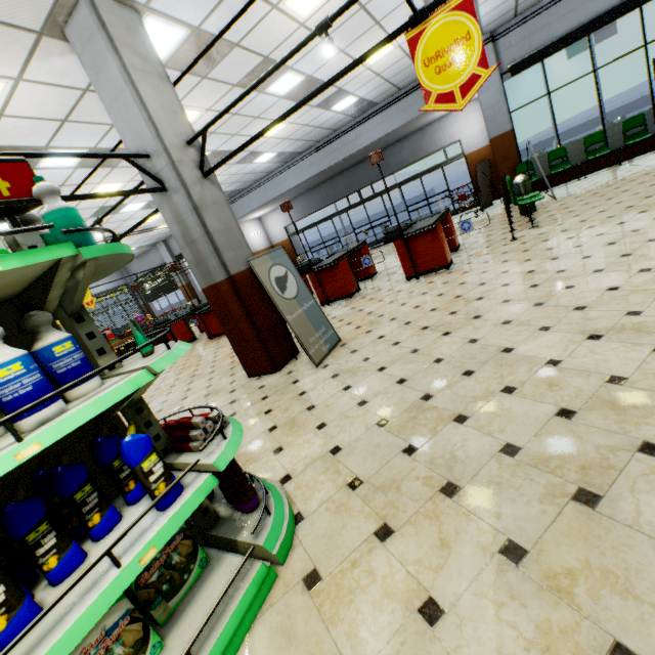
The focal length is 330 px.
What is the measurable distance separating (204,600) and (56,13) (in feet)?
19.5

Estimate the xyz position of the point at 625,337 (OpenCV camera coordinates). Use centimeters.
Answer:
(224, 7, 246)

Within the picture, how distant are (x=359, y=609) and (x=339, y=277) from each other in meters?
6.53

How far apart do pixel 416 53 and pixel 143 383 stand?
139 inches

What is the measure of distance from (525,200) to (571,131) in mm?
61179

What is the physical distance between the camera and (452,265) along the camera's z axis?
663 cm

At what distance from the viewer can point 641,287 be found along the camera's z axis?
9.91 feet

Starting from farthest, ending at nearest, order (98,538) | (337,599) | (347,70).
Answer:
(347,70) > (337,599) > (98,538)

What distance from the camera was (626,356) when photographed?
7.45 feet

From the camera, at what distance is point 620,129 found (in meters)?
9.74

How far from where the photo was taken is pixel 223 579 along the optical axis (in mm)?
1740

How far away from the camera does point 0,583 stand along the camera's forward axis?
3.63 feet

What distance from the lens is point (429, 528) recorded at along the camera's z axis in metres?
1.70

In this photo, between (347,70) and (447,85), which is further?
(347,70)

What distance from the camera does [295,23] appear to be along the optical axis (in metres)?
5.67

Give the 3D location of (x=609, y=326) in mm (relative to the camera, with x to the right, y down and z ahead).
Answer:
(2290, -4, 2660)

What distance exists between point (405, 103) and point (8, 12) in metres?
11.1

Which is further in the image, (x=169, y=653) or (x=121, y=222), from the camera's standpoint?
(x=121, y=222)

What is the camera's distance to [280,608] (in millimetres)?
1633

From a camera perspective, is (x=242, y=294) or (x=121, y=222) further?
(x=121, y=222)

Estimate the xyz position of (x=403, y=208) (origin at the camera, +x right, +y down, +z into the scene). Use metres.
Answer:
(10.93, -17.10, 46.97)

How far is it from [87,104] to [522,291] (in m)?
7.30

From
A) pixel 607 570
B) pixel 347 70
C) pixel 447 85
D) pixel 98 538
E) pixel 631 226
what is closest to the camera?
pixel 607 570
